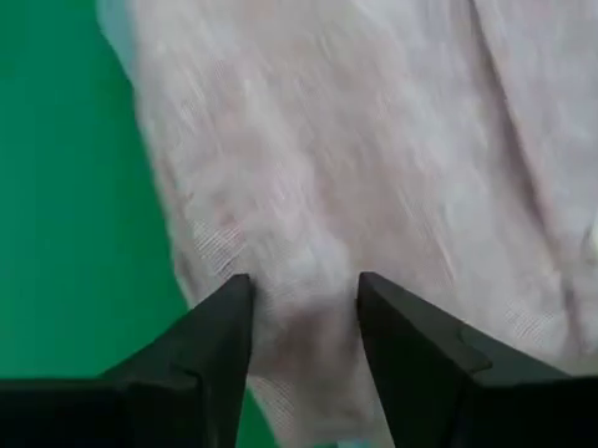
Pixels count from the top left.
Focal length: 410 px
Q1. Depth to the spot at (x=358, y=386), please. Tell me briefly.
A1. Its depth is about 111 mm.

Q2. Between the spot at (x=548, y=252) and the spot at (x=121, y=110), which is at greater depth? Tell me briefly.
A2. The spot at (x=121, y=110) is further.

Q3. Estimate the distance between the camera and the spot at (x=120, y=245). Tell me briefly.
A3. About 231 mm.

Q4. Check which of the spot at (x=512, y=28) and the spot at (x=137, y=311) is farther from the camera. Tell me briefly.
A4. The spot at (x=137, y=311) sits farther back.

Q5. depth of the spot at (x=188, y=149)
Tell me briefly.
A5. Around 115 mm.

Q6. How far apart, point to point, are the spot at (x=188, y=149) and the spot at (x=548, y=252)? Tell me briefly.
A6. Close to 114 mm.

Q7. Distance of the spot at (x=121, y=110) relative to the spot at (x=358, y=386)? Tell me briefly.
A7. About 224 mm.

